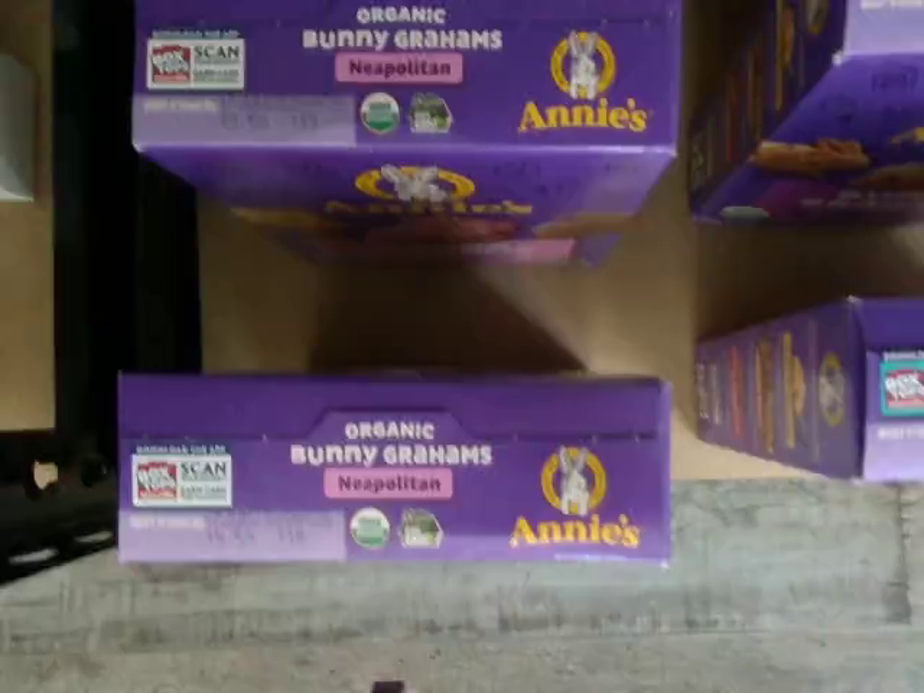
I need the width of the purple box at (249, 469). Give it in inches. 1.7 in
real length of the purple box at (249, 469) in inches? 5.3 in
